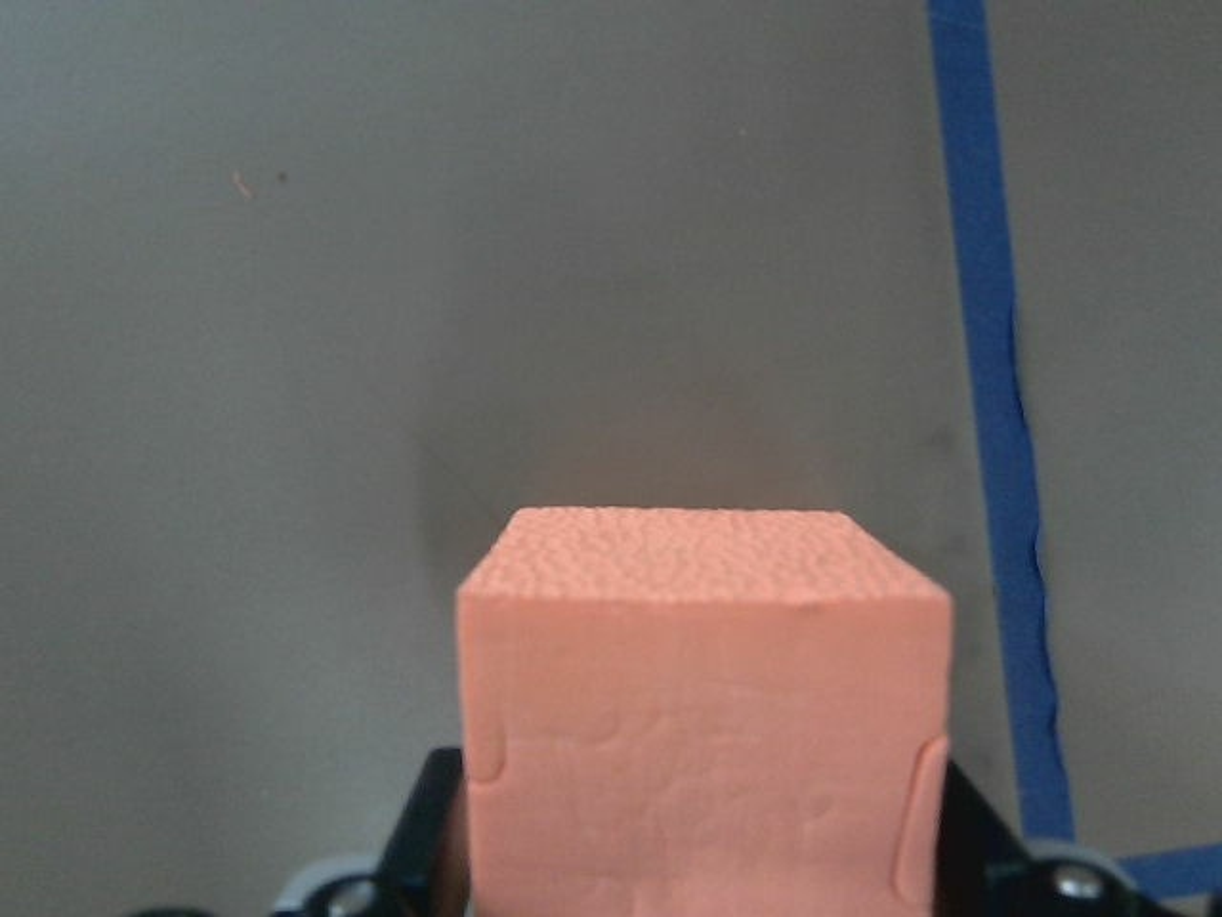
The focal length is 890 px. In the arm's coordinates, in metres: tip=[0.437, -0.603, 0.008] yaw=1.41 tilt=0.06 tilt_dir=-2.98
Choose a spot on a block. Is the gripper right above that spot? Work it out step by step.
Block: at (707, 688)
Where the gripper would land: (678, 757)
Error right in the picture ≈ 0.002 m
Error up in the picture ≈ 0.033 m
Picture right, in the arm's axes = (cos(yaw), sin(yaw)) = (cos(1.41), sin(1.41)) = (0.160, 0.987)
Picture up, in the arm's axes = (-sin(yaw), cos(yaw)) = (-0.987, 0.160)
Move = error right · picture right + error up · picture up = 0.002 · (0.160, 0.987) + 0.033 · (-0.987, 0.160) = (-0.032, 0.007) m
New position = tip + move = (0.437, -0.603) + (-0.032, 0.007) = (0.405, -0.596) m
Distance to move = √((-0.032)² + 0.007²) = 0.033 m
Lined up (within 0.02 m)? 0.033 ≥ 0.02, so no
